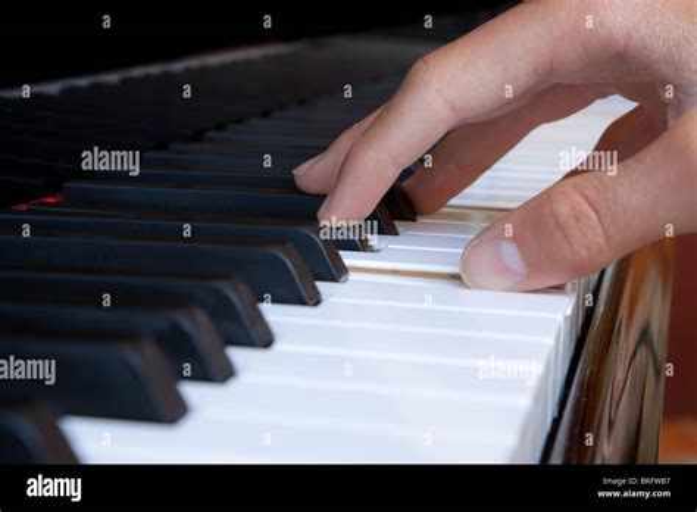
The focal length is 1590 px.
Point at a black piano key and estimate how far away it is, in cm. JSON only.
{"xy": [174, 227], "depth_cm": 23.9}
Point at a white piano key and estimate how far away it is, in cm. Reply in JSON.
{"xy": [272, 442], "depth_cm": 18.1}
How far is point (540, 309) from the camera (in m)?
0.224
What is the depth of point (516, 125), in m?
0.294
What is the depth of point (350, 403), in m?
0.189
